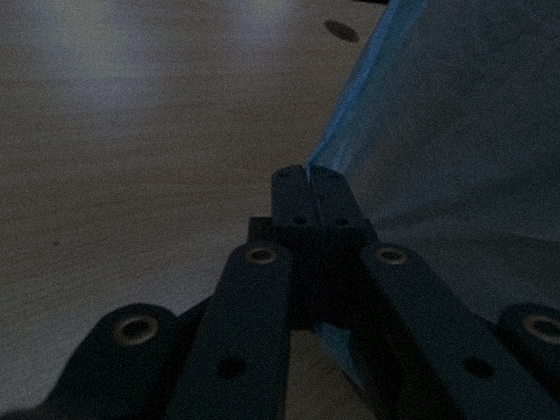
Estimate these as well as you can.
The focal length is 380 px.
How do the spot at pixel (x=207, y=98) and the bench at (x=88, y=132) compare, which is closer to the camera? bench at (x=88, y=132)
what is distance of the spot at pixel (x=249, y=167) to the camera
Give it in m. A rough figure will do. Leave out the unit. 0.26
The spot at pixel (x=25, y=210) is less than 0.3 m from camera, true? Yes.
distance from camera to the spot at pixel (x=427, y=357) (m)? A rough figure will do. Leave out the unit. 0.05
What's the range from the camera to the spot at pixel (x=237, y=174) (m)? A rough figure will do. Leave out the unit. 0.26
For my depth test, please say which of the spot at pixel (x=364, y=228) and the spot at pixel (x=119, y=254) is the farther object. spot at pixel (x=119, y=254)
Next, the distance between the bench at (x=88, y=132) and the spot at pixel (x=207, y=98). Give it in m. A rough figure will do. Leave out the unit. 0.10
